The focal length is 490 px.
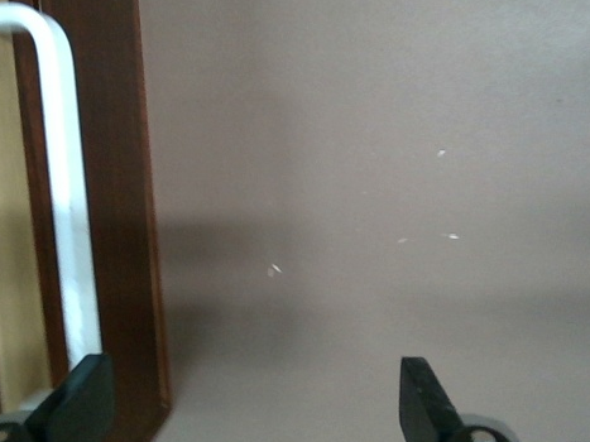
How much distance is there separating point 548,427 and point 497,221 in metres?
0.143

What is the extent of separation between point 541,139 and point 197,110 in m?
0.225

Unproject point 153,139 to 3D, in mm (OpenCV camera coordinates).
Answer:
(-100, -58, 342)

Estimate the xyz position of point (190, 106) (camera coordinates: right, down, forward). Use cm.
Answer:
(-7.3, -7.9, 33.4)

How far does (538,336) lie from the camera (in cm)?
32.5

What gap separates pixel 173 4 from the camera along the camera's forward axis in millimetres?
326

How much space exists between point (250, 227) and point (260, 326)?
0.071m

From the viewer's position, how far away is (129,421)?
0.301 m

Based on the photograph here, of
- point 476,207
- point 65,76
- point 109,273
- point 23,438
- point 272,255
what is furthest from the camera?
point 272,255

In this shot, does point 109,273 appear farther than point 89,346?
Yes

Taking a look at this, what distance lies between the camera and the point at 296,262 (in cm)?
34.0

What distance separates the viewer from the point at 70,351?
7.77 inches

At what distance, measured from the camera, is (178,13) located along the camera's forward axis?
1.069 ft

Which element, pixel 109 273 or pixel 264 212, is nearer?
pixel 109 273

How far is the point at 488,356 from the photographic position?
1.087ft

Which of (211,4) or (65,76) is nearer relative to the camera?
(65,76)

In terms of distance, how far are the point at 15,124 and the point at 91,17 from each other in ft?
0.333

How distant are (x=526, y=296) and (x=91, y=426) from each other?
0.278 metres

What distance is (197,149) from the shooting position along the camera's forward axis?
1.110 ft

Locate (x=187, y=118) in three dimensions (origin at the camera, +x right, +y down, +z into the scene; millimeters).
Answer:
(-75, -72, 336)

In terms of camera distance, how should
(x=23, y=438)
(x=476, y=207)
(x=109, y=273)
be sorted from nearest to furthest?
(x=23, y=438)
(x=109, y=273)
(x=476, y=207)

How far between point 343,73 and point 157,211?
16.1 cm

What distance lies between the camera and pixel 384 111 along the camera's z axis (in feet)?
1.040
